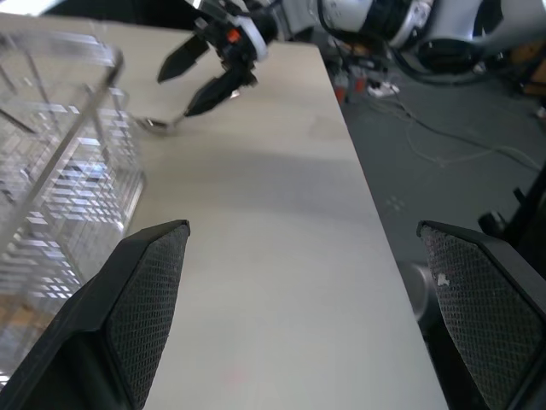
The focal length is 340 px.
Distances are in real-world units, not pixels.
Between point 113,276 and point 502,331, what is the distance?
0.079m

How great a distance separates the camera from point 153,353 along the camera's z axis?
0.243ft

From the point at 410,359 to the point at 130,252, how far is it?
0.247m

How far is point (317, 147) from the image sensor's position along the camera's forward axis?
1.386ft

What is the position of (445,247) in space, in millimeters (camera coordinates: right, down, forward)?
(44, 11, 85)

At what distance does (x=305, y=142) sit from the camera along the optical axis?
427 mm

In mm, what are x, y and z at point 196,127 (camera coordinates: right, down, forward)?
(-93, -96, 413)

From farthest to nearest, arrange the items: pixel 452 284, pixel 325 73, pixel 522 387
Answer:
1. pixel 325 73
2. pixel 452 284
3. pixel 522 387

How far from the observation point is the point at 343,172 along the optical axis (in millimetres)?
394

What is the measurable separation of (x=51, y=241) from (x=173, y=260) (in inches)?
5.55

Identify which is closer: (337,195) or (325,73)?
(337,195)

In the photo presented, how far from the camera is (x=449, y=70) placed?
33.9cm

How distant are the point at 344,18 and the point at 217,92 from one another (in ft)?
0.478

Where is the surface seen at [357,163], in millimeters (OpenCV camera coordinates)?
(105, -51, 412)

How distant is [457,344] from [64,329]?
0.280ft

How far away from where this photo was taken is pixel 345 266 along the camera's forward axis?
0.302 metres

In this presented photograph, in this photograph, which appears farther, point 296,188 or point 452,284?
point 296,188

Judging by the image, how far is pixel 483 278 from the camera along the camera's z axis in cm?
7.3

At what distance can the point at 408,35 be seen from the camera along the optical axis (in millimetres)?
328

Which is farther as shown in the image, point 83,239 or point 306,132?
point 306,132

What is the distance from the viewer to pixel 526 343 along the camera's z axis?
0.197 ft

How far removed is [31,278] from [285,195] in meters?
0.228

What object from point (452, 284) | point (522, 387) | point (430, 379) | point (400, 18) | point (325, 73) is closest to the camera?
point (522, 387)
